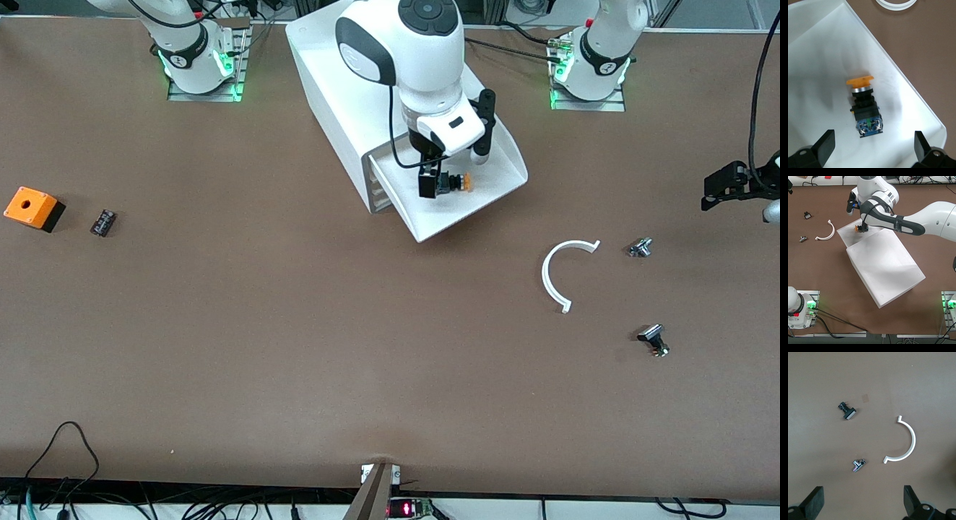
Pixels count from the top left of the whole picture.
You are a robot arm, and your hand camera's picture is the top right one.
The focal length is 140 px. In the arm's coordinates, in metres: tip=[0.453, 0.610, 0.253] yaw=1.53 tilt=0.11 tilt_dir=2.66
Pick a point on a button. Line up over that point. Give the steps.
Button: at (864, 107)
Spot straight below the gripper: (876, 127)
Gap right in the image ≈ -0.016 m
Gap up in the image ≈ 0.028 m
Image right, in the arm's axes = (cos(yaw), sin(yaw)) = (cos(1.53), sin(1.53)) = (0.041, 0.999)
Image up, in the arm's axes = (-sin(yaw), cos(yaw)) = (-0.999, 0.041)
Move = gap right × image right + gap up × image up = -0.016 × (0.041, 0.999) + 0.028 × (-0.999, 0.041) = (-0.029, -0.015) m
Target = tip + move = (0.453, 0.610) + (-0.029, -0.015) = (0.424, 0.595) m
Distance to move = √((-0.029)² + (-0.015)²) = 0.033 m
Lined up to begin with (within 0.02 m)? 0.033 ≥ 0.02, so no
